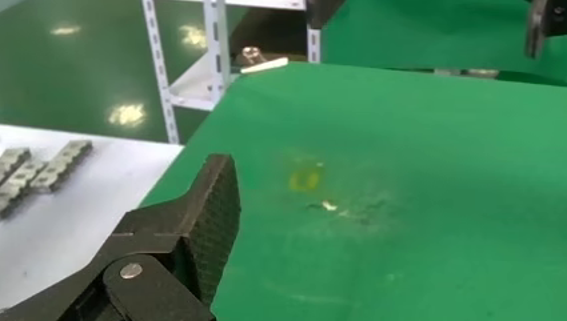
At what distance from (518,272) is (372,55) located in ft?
3.229

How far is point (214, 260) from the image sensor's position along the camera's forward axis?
5.49 inches

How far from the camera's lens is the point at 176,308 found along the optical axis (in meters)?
0.102

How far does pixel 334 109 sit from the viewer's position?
77.8 centimetres

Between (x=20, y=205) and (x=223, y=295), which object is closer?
(x=223, y=295)

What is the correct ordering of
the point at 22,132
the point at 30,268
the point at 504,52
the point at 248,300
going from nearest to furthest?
the point at 248,300 → the point at 30,268 → the point at 22,132 → the point at 504,52

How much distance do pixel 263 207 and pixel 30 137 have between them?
1.536ft

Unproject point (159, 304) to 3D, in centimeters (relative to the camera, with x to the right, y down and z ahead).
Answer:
(-2.0, 2.4, 10.4)

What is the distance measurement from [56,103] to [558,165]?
7.027ft

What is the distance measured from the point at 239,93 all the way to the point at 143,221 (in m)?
0.694

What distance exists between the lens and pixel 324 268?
1.831ft

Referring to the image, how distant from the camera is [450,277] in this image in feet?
1.768

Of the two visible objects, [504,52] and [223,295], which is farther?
[504,52]

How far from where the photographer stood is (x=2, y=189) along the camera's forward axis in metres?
0.804

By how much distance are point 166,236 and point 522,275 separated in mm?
489

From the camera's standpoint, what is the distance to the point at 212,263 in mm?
138

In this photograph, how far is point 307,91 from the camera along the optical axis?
823 mm

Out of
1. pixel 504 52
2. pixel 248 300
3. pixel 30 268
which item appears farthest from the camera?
pixel 504 52

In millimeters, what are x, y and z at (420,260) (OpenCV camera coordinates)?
(135, 98, 559)

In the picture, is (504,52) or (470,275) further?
(504,52)

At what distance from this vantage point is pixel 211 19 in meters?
0.787

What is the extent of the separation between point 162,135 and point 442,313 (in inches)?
71.64

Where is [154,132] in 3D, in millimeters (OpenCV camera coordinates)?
(-461, -106, 2229)
